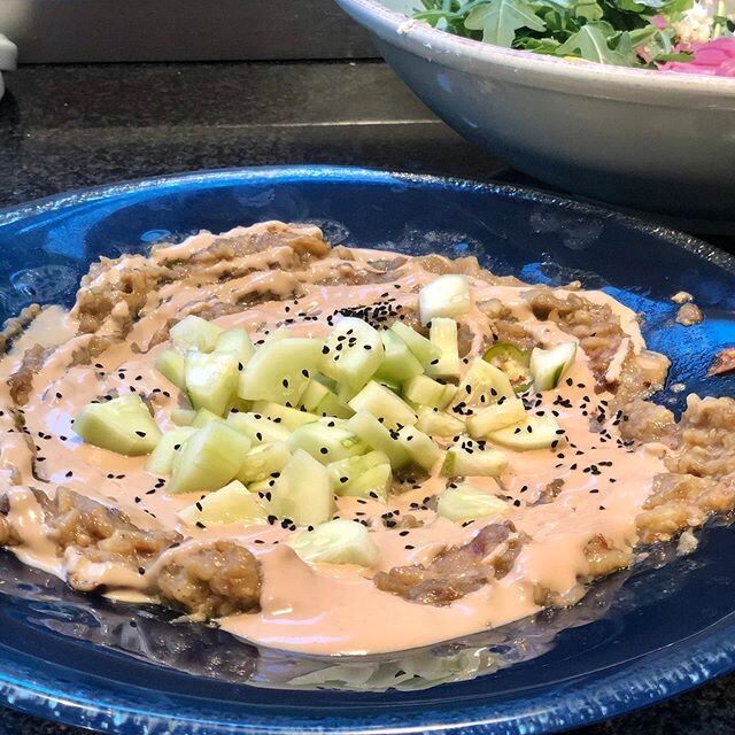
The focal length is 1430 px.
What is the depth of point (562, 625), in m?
0.34
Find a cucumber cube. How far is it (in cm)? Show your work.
Location: (335, 543)
Edge pixels: (288, 541), (377, 546)
Apparent span = sqrt((377 - 288)^2 + (546 - 541)^2) = 89 px
Real span ≈ 2.2 cm
Depth = focal length * real span / apparent span = 1430 * 2.2 / 89 = 35.3 cm
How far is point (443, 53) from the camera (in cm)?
48.1
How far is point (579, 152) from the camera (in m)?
0.48
